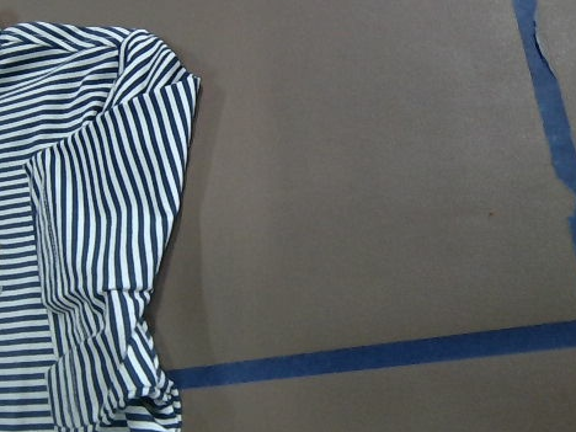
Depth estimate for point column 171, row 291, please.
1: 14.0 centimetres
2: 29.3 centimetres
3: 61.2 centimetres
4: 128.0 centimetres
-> 2
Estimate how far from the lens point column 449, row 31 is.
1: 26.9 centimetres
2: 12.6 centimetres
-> 1
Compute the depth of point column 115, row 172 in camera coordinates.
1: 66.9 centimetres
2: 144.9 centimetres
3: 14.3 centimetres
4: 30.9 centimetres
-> 4
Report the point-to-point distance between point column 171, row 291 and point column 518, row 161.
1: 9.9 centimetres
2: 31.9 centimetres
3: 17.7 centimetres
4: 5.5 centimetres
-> 3
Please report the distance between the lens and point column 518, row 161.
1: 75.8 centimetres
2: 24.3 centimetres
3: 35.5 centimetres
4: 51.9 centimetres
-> 2
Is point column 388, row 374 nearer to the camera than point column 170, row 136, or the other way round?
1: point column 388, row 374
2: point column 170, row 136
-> 1
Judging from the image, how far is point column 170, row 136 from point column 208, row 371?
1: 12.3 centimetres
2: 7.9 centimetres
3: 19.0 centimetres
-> 1
